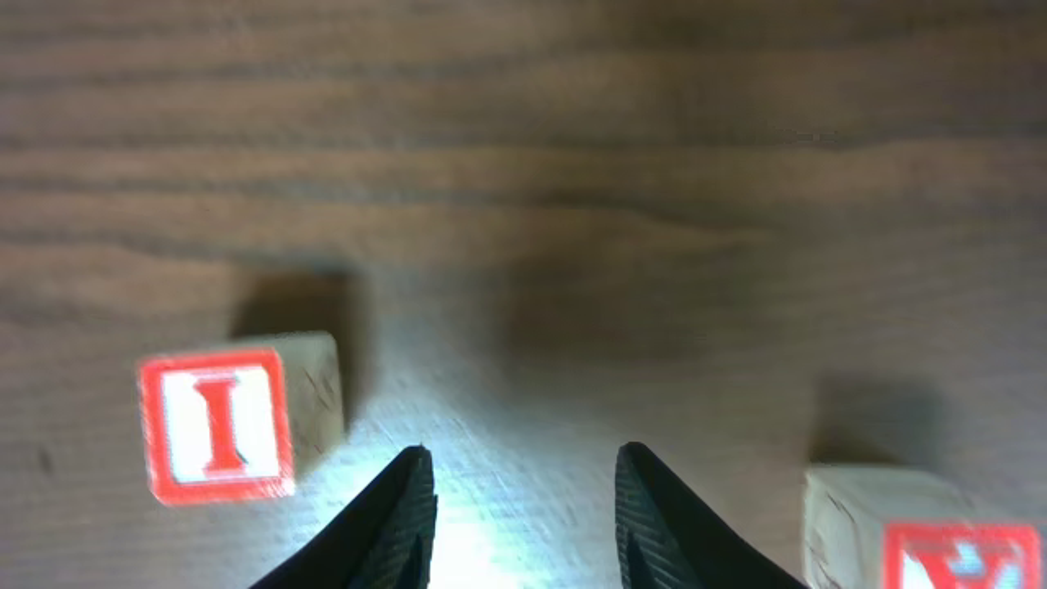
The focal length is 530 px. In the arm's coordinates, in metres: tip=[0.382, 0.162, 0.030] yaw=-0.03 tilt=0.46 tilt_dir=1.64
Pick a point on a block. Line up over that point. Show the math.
Block: pixel (241, 401)
Spot straight below the gripper: (526, 433)
Offset right in the picture ~ -0.056 m
Offset up in the picture ~ 0.012 m
Picture right, in the arm's axes = (cos(yaw), sin(yaw)) = (cos(-0.03), sin(-0.03)) = (1.000, -0.030)
Picture up, in the arm's axes = (-sin(yaw), cos(yaw)) = (0.030, 1.000)
Move = offset right * picture right + offset up * picture up = -0.056 * (1.000, -0.030) + 0.012 * (0.030, 1.000) = (-0.056, 0.014) m
Goal = tip + move = (0.382, 0.162) + (-0.056, 0.014) = (0.326, 0.176) m
Length of the move = sqrt((-0.056)**2 + 0.014**2) = 0.058 m
Lined up already (within 0.02 m)? 0.058 >= 0.02, so no
